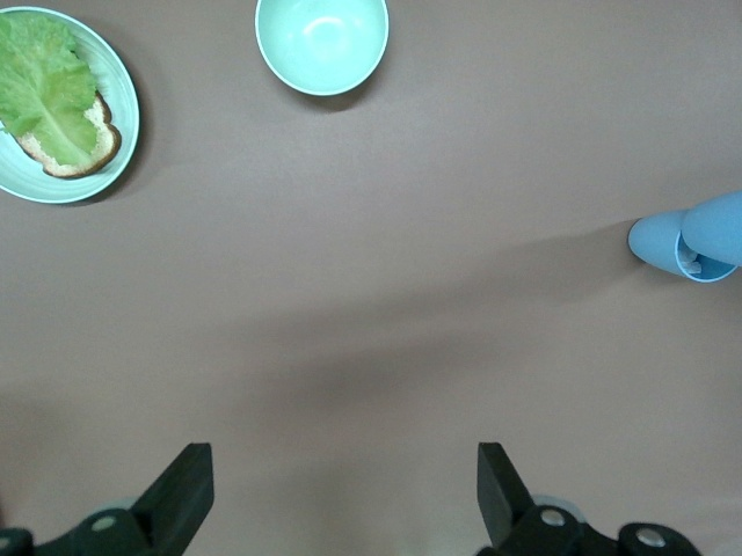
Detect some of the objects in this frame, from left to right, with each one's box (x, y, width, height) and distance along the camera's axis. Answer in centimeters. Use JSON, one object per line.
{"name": "mint green plate", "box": [0, 7, 139, 197], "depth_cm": 50.6}
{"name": "green lettuce leaf", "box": [0, 12, 96, 154], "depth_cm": 47.3}
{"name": "bread slice", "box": [16, 93, 106, 85], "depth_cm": 49.8}
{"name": "mint green bowl", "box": [255, 0, 135, 96], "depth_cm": 50.0}
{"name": "blue cup", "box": [628, 211, 108, 72], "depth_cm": 49.6}
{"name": "blue cup", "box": [682, 191, 60, 75], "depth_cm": 41.0}

